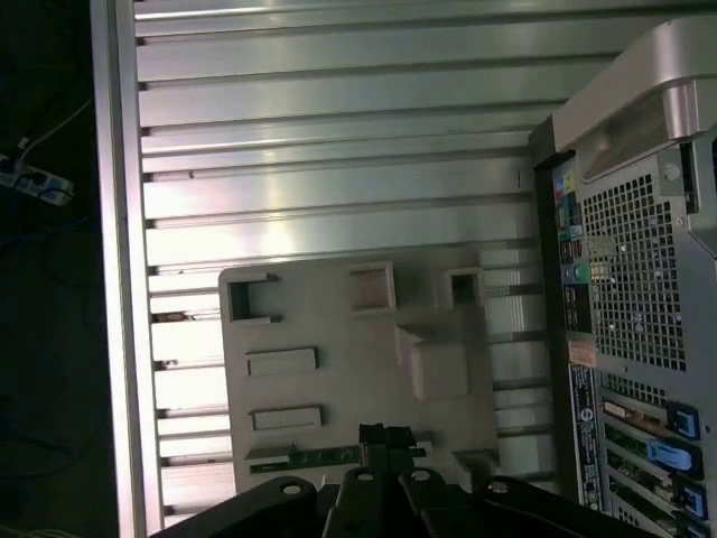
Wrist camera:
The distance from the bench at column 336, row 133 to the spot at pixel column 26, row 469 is 1309mm.
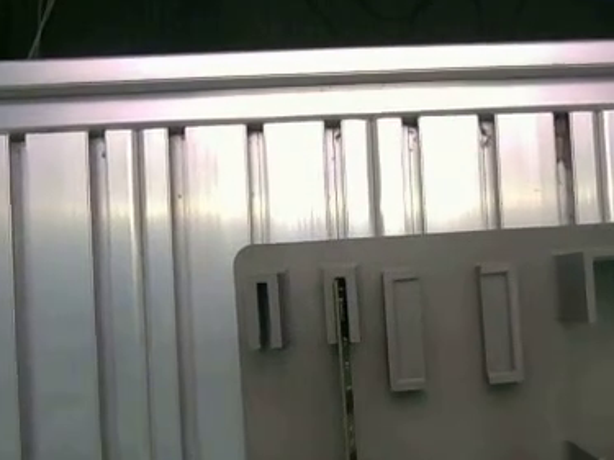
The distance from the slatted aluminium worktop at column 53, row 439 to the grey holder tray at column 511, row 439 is 228mm.
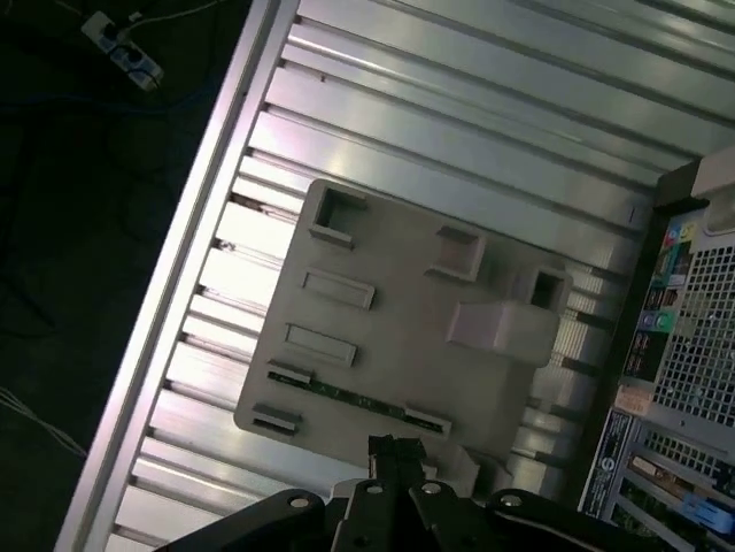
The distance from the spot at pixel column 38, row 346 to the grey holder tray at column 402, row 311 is 1185mm.
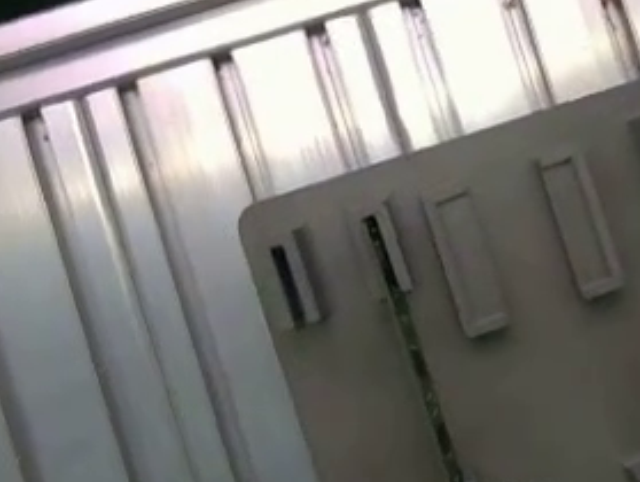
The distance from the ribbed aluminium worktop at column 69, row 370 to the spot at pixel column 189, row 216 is 77mm.
